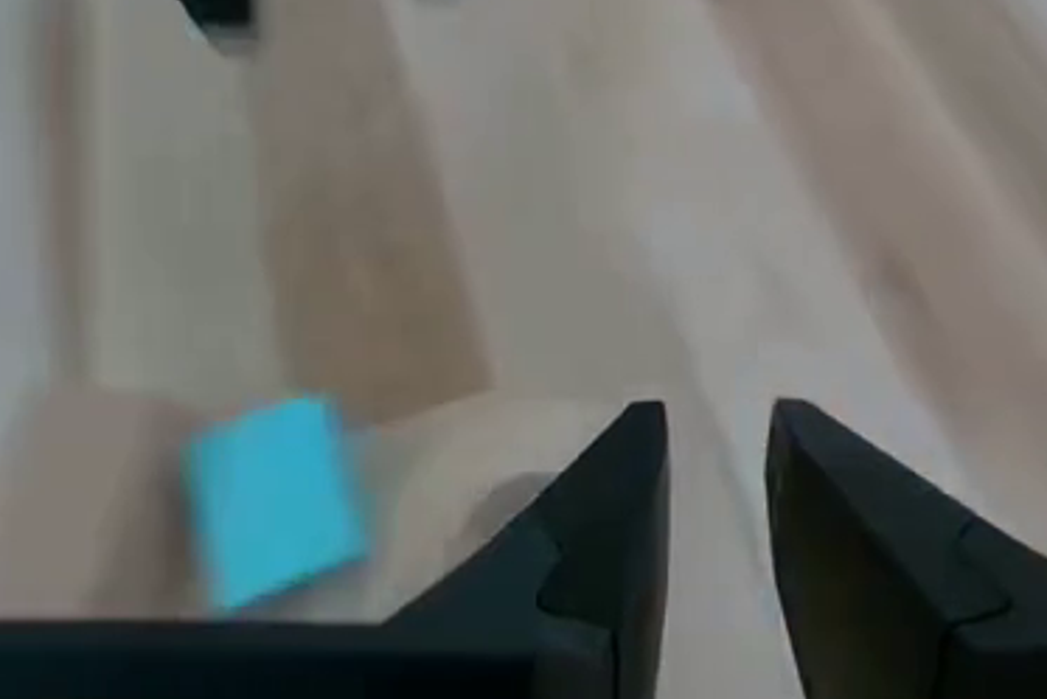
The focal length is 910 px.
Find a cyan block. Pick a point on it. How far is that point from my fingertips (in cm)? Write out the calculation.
Where the fingertips would meet: pixel (723, 436), depth ≈ 10.9 cm
Cyan block: pixel (270, 467), depth ≈ 17.3 cm
Ahead = object depth - fingertip depth = 17.3 - 10.9 = 6.4 cm
Right of the fingertips ≈ -8.0 cm
Down from the fingertips ≈ 1.7 cm
Distance = sqrt(ahead^2 + right^2 + down^2) = sqrt(6.4^2 + (-8.0)^2 + 1.7^2) = 10.4 cm
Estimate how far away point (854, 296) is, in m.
0.203
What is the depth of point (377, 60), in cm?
26.3
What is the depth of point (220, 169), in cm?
24.5
